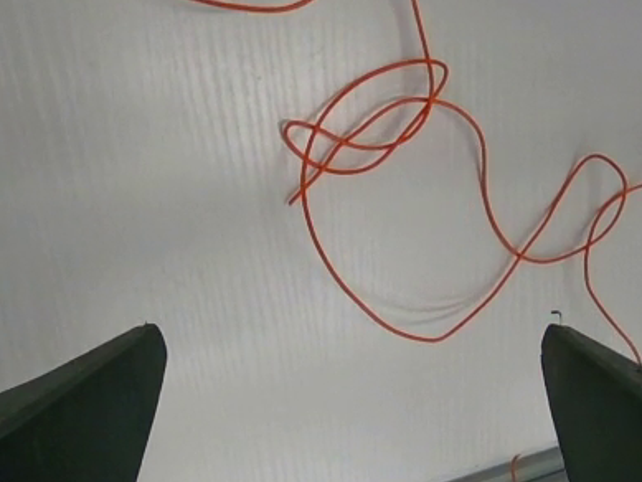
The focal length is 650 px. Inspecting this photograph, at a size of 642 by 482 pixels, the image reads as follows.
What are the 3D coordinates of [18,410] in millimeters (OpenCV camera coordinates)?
(-44, 25, 96)

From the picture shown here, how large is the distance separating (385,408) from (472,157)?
128 millimetres

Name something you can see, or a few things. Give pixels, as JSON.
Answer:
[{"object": "red cables", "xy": [395, 122]}]

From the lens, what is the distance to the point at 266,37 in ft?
0.84

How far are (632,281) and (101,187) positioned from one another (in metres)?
0.28

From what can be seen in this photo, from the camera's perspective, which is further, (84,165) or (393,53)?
(393,53)

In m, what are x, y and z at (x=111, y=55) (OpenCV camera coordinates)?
(-0.075, -0.067, 0.239)

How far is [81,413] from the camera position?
0.11 m

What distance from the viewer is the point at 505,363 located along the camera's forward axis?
0.33 metres

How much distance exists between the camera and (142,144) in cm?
24.9

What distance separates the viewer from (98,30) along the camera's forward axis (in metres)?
0.24

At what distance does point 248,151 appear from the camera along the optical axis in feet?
0.86

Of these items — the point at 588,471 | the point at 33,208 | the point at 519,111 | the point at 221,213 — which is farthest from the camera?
the point at 519,111

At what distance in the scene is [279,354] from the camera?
11.34 inches

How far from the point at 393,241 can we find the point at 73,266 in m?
0.14

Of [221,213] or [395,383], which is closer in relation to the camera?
[221,213]

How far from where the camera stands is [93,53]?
0.24m

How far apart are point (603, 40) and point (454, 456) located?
0.731 feet
